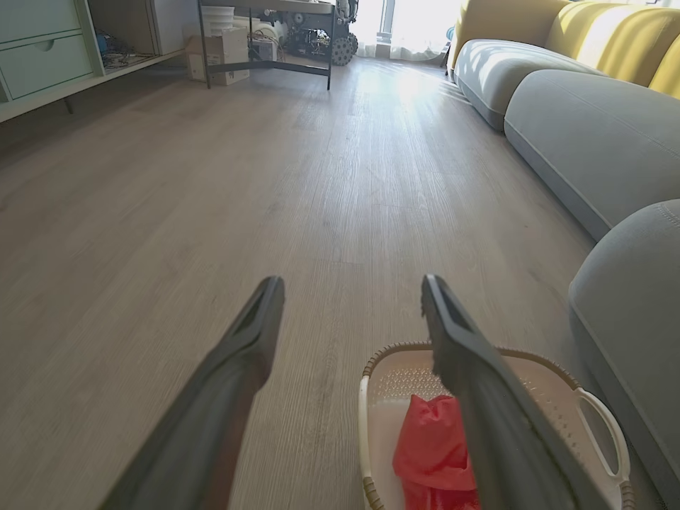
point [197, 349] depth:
0.643 m
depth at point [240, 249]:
0.877 m
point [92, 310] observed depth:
0.704 m
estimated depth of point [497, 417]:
0.066 m
